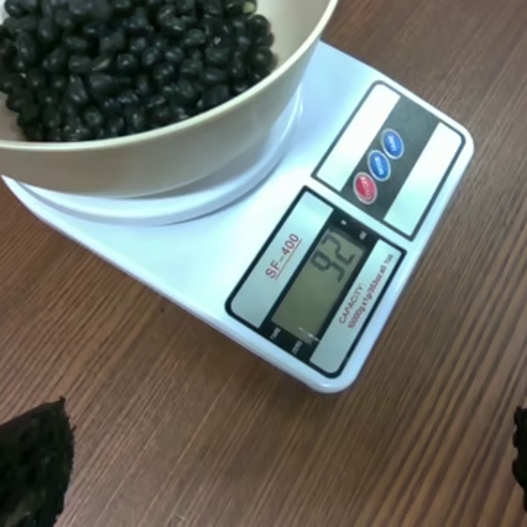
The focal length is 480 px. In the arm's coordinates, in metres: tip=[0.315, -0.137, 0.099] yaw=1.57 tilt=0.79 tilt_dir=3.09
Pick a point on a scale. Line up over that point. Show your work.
Scale: pixel (333, 293)
Where the gripper would land: (287, 432)
Error right in the picture: about 0.018 m
Error up in the picture: about 0.057 m
Picture right, in the arm's axes = (cos(yaw), sin(yaw)) = (cos(1.57), sin(1.57)) = (0.001, 1.000)
Picture up, in the arm's axes = (-sin(yaw), cos(yaw)) = (-1.000, 0.001)
Move = error right * picture right + error up * picture up = 0.018 * (0.001, 1.000) + 0.057 * (-1.000, 0.001) = (-0.057, 0.018) m
Goal = tip + move = (0.315, -0.137) + (-0.057, 0.018) = (0.258, -0.119) m
Distance to move = sqrt((-0.057)^2 + 0.018^2) = 0.060 m
Lined up to begin with (within 0.02 m)? 0.060 >= 0.02, so no
